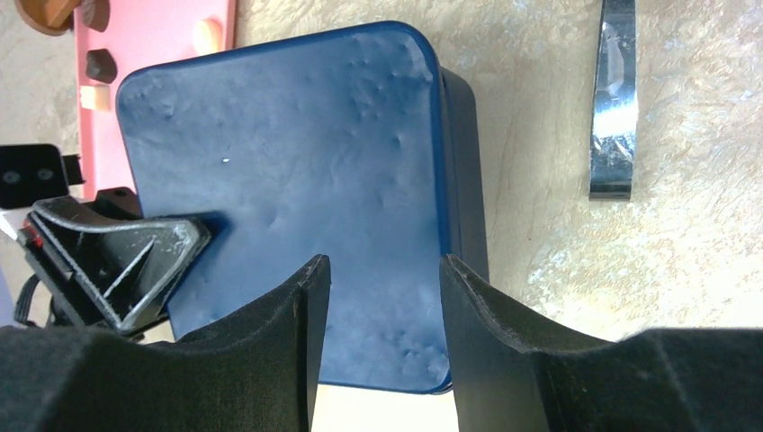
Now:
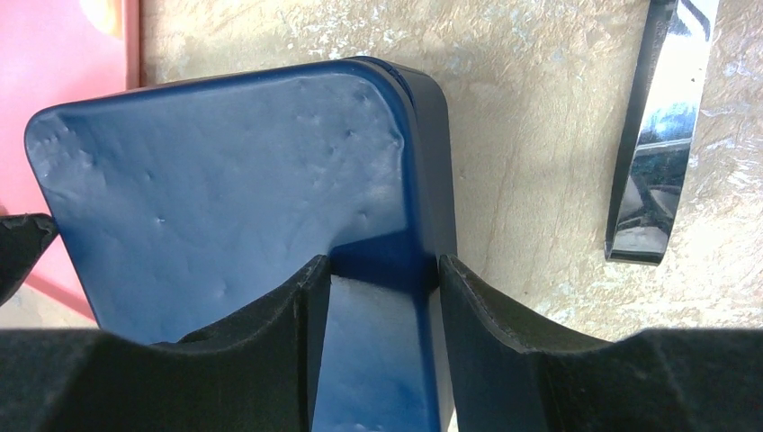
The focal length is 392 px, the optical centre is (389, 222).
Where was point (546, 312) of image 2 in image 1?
[548, 255]
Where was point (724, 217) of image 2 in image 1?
[681, 159]
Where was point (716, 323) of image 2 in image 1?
[688, 251]
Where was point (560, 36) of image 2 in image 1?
[540, 32]
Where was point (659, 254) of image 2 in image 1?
[627, 188]
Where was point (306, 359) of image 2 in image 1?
on the gripper
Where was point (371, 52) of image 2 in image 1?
hidden
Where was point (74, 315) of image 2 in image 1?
hidden
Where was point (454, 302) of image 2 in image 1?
on the gripper
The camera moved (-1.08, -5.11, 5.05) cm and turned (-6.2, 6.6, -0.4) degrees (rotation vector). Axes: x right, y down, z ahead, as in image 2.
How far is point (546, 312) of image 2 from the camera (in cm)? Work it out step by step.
Match in image 1: (548, 255)
Lens distortion: small
With the camera's turn undone = (548, 255) rotated by (6.2, -6.6, 0.4) degrees = (497, 213)
Parallax in y = 213 - 312 = -99 px
Pixels from centre = 213 - 222 = -9 px
Depth = (focal length * move down - pixels from centre * move ahead) / parallax = (392 * (-5.11) - (-9) * 5.05) / (-99) = (-2003.12 - (-45.45)) / (-99) = -1957.67 / (-99) = 19.8 cm
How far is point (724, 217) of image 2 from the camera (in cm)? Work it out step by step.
Match in image 1: (681, 159)
Lens distortion: small
With the camera's turn undone = (681, 159) rotated by (6.2, -6.6, 0.4) degrees = (622, 123)
Parallax in x = 622 - 724 = -102 px
Pixels from centre = 622 - 389 = 233 px
Depth = (focal length * move right - pixels from centre * move ahead) / parallax = (392 * (-1.08) - 233 * 5.05) / (-102) = (-423.36 - 1176.65) / (-102) = -1600.01 / (-102) = 15.7 cm
